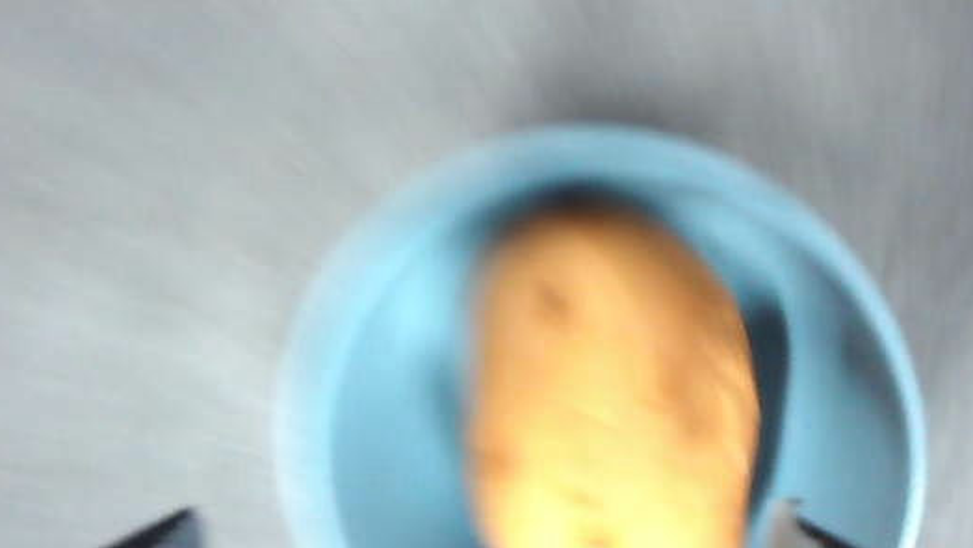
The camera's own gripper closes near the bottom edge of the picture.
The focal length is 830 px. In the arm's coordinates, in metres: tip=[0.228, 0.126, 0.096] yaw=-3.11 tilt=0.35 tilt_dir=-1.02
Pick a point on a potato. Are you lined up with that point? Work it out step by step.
Potato: at (615, 392)
Going straight down, the gripper lands at: (525, 487)
Error right in the picture ~ 0.018 m
Error up in the picture ~ 0.019 m
Picture right, in the arm's axes = (cos(yaw), sin(yaw)) = (cos(-3.11), sin(-3.11)) = (-1.000, -0.032)
Picture up, in the arm's axes = (-sin(yaw), cos(yaw)) = (0.032, -1.000)
Move = error right * picture right + error up * picture up = 0.018 * (-1.000, -0.032) + 0.019 * (0.032, -1.000) = (-0.017, -0.020) m
Goal = tip + move = (0.228, 0.126) + (-0.017, -0.020) = (0.211, 0.106) m
Distance to move = sqrt((-0.017)**2 + (-0.020)**2) = 0.026 m
Lined up (within 0.02 m)? 0.026 >= 0.02, so no
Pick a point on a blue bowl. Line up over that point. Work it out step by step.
Blue bowl: at (376, 368)
Going straight down, the gripper lands at: (525, 487)
Error right in the picture ~ -0.037 m
Error up in the picture ~ 0.021 m
Picture right, in the arm's axes = (cos(yaw), sin(yaw)) = (cos(-3.11), sin(-3.11)) = (-1.000, -0.032)
Picture up, in the arm's axes = (-sin(yaw), cos(yaw)) = (0.032, -1.000)
Move = error right * picture right + error up * picture up = -0.037 * (-1.000, -0.032) + 0.021 * (0.032, -1.000) = (0.038, -0.020) m
Goal = tip + move = (0.228, 0.126) + (0.038, -0.020) = (0.266, 0.106) m
Distance to move = sqrt(0.038**2 + (-0.020)**2) = 0.043 m
Lined up already (within 0.02 m)? 0.043 >= 0.02, so no
